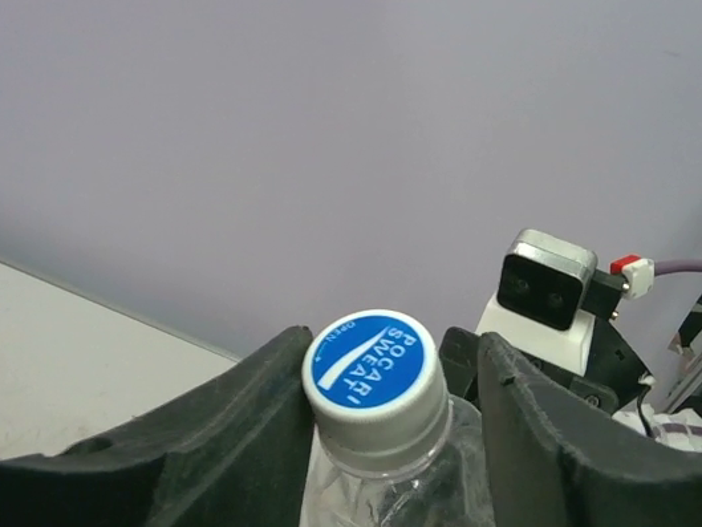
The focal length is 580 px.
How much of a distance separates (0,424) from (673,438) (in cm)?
63.9

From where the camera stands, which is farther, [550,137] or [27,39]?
[27,39]

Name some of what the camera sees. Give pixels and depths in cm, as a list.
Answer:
- round blue cap (373, 364): 11.9 cm

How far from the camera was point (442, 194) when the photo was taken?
26.56 inches

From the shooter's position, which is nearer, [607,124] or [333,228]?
[607,124]

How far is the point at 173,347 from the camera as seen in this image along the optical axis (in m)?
0.765

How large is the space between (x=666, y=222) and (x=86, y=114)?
2.323 ft

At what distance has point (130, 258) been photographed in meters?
0.808

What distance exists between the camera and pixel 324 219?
719mm

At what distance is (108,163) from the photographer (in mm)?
752

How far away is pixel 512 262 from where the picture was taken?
27.4 cm

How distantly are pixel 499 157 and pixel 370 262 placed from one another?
0.206m

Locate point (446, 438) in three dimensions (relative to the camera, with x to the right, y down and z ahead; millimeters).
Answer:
(22, 41, 131)

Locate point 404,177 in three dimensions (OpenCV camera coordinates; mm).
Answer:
(64, -101, 675)

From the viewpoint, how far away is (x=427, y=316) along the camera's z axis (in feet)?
2.466

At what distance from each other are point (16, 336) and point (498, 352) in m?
0.715

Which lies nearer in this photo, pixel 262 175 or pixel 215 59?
pixel 215 59

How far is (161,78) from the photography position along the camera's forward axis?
685mm
